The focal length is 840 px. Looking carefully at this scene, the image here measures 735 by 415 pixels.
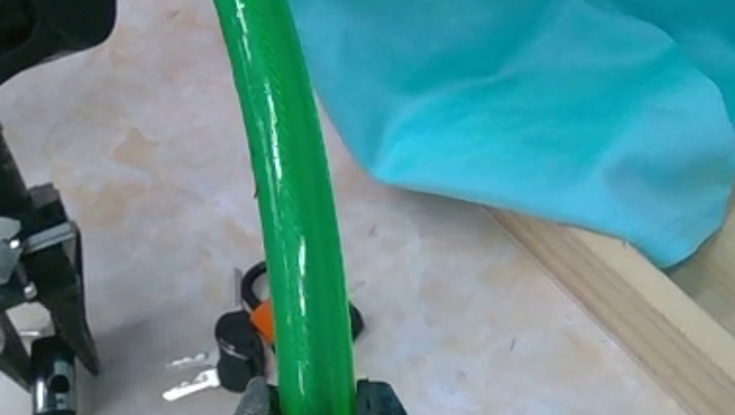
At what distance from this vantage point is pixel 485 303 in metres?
0.44

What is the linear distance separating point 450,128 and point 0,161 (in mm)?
215

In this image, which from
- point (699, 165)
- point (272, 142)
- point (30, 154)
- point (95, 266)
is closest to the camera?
point (272, 142)

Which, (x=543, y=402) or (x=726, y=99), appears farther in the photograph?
(x=726, y=99)

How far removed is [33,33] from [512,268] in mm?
261

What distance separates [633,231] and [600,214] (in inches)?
0.65

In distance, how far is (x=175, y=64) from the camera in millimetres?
597

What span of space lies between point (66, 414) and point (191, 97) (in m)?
0.24

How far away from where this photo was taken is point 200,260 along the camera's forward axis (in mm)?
483

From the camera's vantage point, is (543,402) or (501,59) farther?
(501,59)

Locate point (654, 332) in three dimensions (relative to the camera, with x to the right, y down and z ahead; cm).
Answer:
(12.8, 5.6, 37.3)

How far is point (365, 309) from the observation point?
1.464ft

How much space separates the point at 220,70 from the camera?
0.59m

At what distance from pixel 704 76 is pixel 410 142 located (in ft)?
0.49

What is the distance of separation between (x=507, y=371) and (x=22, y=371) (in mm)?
239

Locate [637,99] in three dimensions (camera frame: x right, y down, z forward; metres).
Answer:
(0.133, -0.053, 0.423)

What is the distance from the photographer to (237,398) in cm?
42.3

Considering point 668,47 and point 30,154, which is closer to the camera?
point 668,47

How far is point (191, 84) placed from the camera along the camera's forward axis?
0.58m

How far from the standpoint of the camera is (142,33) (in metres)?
0.63

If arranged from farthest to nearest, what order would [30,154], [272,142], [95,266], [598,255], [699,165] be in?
[30,154] → [95,266] → [699,165] → [598,255] → [272,142]

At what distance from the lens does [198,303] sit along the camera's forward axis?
465 millimetres

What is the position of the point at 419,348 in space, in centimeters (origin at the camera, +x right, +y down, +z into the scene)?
(2.7, 7.2, 42.7)
